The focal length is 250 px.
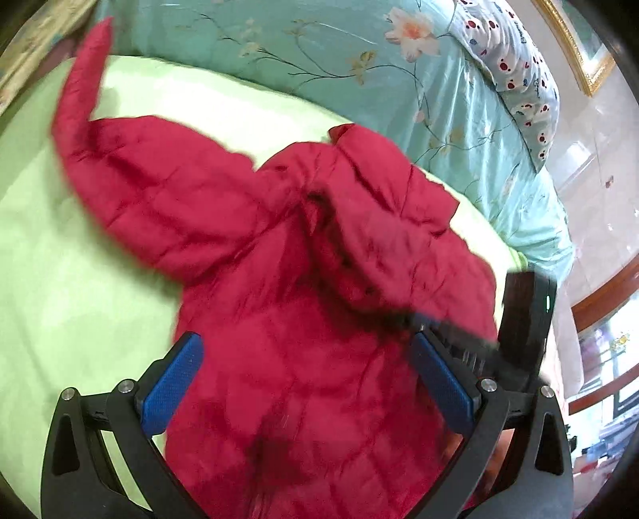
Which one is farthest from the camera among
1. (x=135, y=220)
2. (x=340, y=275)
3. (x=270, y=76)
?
(x=270, y=76)

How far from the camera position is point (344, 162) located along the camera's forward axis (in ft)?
0.921

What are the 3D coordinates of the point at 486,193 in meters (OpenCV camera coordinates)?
(0.468, -0.179, 0.508)

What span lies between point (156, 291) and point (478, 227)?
0.661 meters

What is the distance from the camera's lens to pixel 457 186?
48.7 centimetres

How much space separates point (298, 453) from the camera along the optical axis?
0.143m

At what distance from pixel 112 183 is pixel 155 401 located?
166mm

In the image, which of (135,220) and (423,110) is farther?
(423,110)

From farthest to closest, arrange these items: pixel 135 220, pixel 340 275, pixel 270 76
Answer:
1. pixel 270 76
2. pixel 340 275
3. pixel 135 220

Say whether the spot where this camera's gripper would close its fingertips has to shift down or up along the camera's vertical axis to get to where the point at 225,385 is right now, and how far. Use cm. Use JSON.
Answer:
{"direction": "down", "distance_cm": 5.2}

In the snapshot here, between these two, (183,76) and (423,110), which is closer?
(183,76)

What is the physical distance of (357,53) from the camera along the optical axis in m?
0.286

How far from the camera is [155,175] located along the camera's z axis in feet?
0.510

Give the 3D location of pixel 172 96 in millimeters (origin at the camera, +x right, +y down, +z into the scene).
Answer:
(-187, -224, 239)

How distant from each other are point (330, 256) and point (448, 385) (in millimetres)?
142

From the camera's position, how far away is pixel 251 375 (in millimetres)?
155

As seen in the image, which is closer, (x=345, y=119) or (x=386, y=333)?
(x=386, y=333)

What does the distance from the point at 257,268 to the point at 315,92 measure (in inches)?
13.68

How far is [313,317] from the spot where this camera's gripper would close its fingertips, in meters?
0.070

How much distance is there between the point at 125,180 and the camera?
0.148m

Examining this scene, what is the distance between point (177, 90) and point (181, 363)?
1.152 ft

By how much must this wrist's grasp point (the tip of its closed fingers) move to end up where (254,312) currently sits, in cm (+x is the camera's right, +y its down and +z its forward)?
(-4.1, 0.4, 4.6)

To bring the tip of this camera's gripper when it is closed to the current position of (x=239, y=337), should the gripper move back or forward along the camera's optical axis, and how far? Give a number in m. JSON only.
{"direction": "forward", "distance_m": 0.031}

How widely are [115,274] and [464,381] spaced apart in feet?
0.777

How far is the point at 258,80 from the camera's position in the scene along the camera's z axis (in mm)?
322

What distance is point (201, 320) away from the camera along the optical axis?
0.532 feet

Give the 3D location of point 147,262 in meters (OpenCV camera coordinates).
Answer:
(-0.115, 0.001, 0.146)
